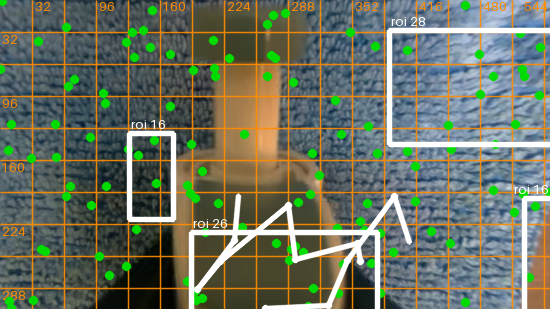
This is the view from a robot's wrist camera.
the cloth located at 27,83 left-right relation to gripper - Left
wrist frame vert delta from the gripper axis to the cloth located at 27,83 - Up by 0.043 meters
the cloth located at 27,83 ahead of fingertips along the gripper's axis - 0.009 meters
